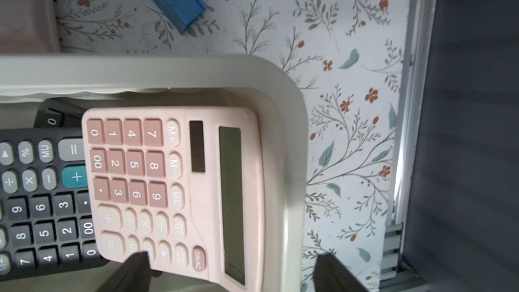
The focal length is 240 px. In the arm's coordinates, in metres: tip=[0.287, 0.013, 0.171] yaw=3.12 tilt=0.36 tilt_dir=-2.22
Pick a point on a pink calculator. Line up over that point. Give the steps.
Pink calculator: at (175, 182)
Spot straight below the gripper: (215, 192)
Gap right in the image ≈ -0.026 m
Gap up in the image ≈ 0.001 m
Image right, in the arm's axes = (cos(yaw), sin(yaw)) = (cos(3.12), sin(3.12)) = (-1.000, 0.022)
Image up, in the arm's axes = (-sin(yaw), cos(yaw)) = (-0.022, -1.000)
Move = gap right · image right + gap up · image up = -0.026 · (-1.000, 0.022) + 0.001 · (-0.022, -1.000) = (0.026, -0.002) m
New position = tip + move = (0.287, 0.013) + (0.026, -0.002) = (0.313, 0.011) m
Length of the move = √(0.026² + (-0.002)²) = 0.026 m
Lined up before the move (within 0.02 m)? 0.026 ≥ 0.02, so no
